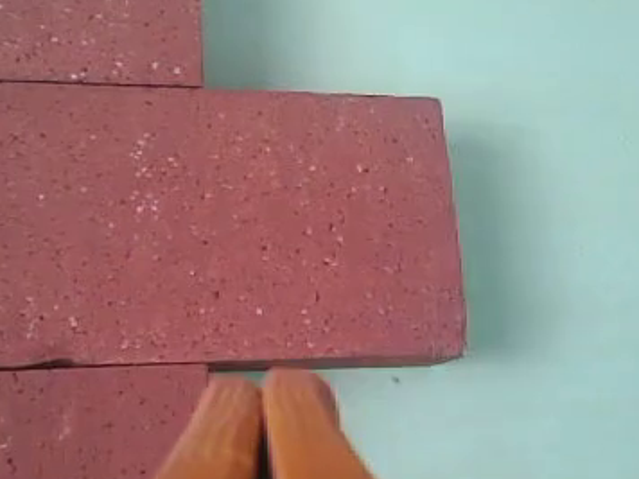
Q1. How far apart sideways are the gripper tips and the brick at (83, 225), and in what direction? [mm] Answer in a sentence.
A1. The left/right displacement of the brick at (83, 225) relative to the tool tip is 73 millimetres left.

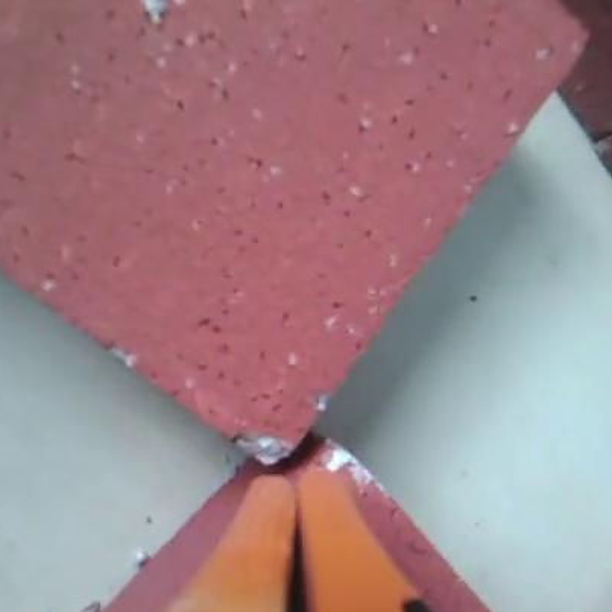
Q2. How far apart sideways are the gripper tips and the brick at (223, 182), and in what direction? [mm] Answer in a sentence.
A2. The left/right displacement of the brick at (223, 182) relative to the tool tip is 15 millimetres left.

